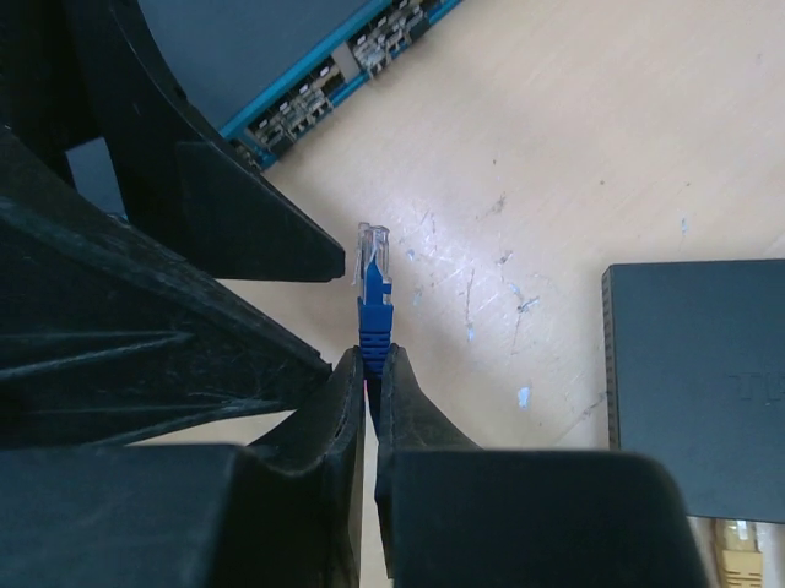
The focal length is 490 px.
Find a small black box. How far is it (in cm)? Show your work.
Position in the image: (693, 330)
Edges: (694, 262), (694, 515)
Apparent span = 515 - 262 = 253 px
True span ≈ 9.6 cm
Depth = focal length × true span / apparent span = 490 × 9.6 / 253 = 18.6 cm
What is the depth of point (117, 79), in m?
0.146
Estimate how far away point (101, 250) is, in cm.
9.2
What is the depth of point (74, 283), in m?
0.094
